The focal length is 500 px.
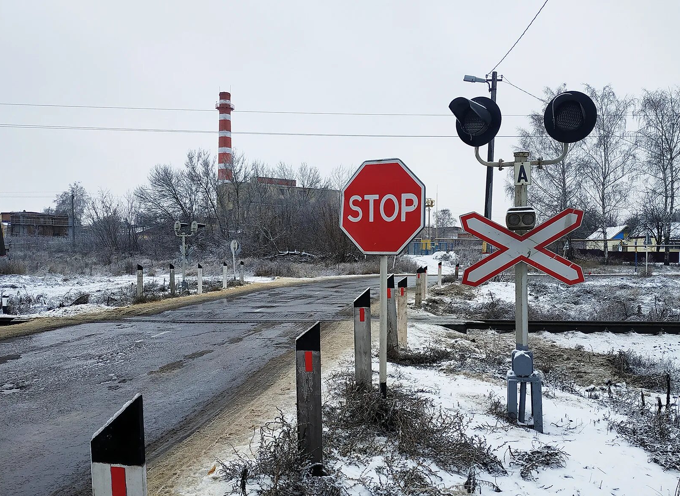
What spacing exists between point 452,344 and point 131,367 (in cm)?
508

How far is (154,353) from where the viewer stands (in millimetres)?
7644

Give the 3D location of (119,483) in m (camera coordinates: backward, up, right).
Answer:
(-1.87, -0.90, -0.84)

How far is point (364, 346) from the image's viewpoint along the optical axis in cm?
449

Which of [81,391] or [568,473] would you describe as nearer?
[568,473]

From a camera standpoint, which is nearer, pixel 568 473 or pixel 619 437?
pixel 568 473

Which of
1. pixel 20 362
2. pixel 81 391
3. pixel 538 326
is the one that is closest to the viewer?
pixel 81 391

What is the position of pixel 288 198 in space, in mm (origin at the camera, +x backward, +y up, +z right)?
(-52834, 5152, -5389)

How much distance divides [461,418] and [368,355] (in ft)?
3.18

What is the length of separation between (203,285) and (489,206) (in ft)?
45.1

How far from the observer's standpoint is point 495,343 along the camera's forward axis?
900cm

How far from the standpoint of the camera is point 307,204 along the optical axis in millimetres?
50190

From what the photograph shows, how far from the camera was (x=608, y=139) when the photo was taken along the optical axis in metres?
33.6

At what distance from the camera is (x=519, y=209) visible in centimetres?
454

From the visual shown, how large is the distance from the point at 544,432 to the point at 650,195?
35.3m

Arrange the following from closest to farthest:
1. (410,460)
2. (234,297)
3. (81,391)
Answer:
(410,460) < (81,391) < (234,297)

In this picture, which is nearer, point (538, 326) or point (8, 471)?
point (8, 471)

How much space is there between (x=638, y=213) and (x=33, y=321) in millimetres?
37754

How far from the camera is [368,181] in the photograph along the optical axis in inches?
166

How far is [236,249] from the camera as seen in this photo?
2304 cm

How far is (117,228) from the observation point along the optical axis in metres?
50.1

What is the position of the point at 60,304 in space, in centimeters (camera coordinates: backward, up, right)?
(-1556, -176, -867)

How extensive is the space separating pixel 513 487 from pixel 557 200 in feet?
109
